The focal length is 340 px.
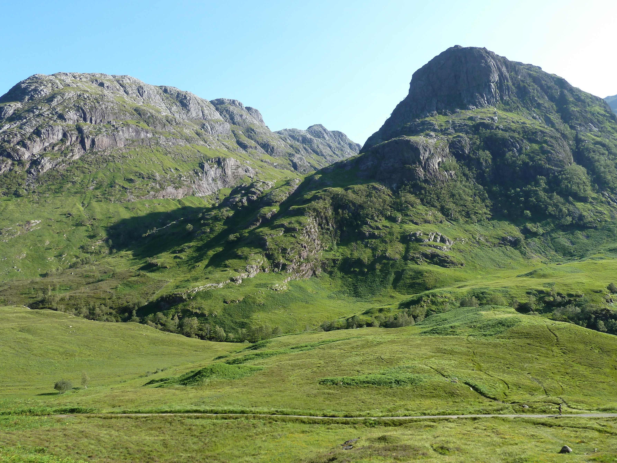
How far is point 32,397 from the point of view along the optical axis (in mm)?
76394

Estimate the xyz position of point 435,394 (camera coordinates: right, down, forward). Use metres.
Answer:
(21.10, 27.21, 55.32)

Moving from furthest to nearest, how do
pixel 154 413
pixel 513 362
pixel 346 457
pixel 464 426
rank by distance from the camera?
pixel 513 362, pixel 154 413, pixel 464 426, pixel 346 457

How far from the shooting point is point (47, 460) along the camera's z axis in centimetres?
3307

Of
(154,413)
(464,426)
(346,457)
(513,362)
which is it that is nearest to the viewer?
(346,457)

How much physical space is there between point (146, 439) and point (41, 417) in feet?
67.0

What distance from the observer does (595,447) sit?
33.9 meters

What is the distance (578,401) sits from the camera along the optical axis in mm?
51715

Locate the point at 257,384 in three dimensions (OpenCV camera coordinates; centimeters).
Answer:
(-970, 2974, 6488)

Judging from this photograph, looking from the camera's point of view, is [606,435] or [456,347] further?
[456,347]

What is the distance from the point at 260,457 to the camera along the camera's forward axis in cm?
3671

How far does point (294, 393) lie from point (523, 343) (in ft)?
185

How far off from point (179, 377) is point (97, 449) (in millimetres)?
41296

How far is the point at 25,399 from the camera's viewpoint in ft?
218

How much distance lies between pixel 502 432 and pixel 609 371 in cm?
4046

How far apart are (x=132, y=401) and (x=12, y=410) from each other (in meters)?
16.5

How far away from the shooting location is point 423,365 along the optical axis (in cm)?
6692

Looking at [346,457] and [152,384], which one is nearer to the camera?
[346,457]

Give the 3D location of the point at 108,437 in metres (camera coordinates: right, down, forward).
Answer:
(-24.57, 25.49, 41.76)

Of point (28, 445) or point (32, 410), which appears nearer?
point (28, 445)

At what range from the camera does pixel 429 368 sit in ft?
214

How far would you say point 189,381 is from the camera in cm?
7202

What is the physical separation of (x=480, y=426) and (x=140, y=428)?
44464mm
